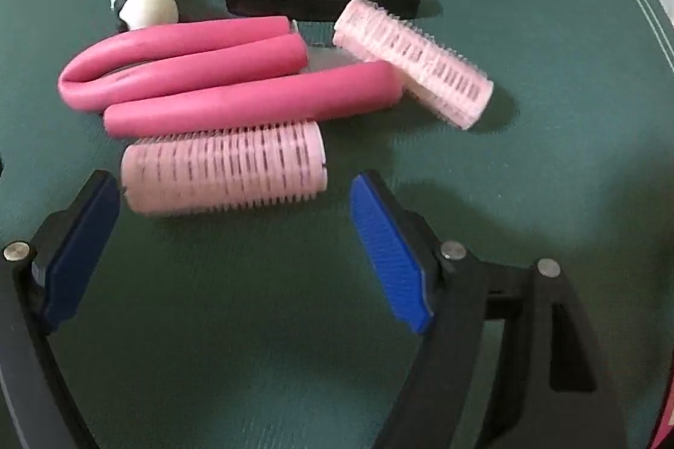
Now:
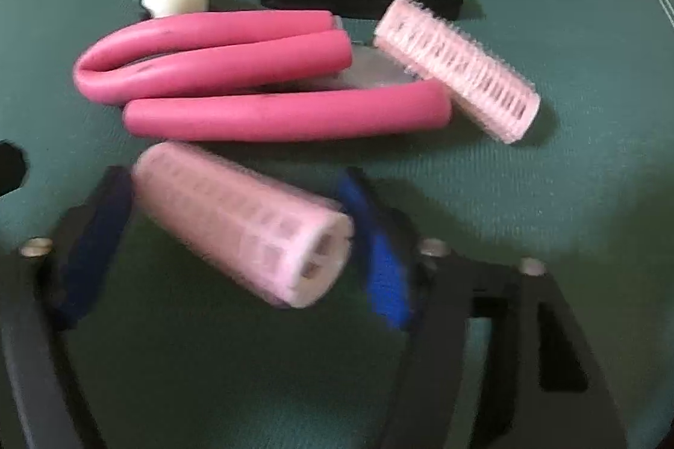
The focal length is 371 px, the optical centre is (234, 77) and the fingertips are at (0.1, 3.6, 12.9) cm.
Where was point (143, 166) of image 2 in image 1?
[124, 167]
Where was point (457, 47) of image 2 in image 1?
[410, 38]
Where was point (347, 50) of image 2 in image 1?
[303, 51]
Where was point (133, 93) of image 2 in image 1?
[111, 99]
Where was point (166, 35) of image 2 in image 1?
[140, 46]
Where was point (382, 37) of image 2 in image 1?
[340, 31]
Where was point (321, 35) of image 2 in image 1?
[280, 39]
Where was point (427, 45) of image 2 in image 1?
[383, 36]
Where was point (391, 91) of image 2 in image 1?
[342, 79]
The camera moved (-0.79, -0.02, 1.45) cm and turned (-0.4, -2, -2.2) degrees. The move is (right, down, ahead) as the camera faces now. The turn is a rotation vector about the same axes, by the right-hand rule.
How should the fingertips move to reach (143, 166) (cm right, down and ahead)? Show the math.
In image 1: (124, 167)
Lens distortion: small
Without the rotation = (124, 167) rotated by (0.4, 2, 2.2) degrees = (135, 159)
Parallax in x = 135 - 143 = -8 px, too small to triangulate
Depth by eye ≈ 11.7 cm
Right of the camera ≈ -3.0 cm
Down from the camera ≈ 2.9 cm
From the fingertips = (right, down, depth) - fingertips = (-3.0, 2.9, 11.7) - (0.1, 3.6, 12.9) = (-3.1, -0.7, -1.2) cm
Between the fingers? maybe
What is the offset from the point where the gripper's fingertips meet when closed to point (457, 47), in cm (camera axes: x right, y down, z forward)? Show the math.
In image 1: (410, 38)
Lens distortion: too large to triangulate
Depth by eye ≈ 11.8 cm
Right of the camera ≈ 8.2 cm
Down from the camera ≈ -1.1 cm
From the fingertips = (right, down, depth) - fingertips = (8.2, -1.1, 11.8) - (0.1, 3.6, 12.9) = (8.1, -4.7, -1.1) cm
Between the fingers? no
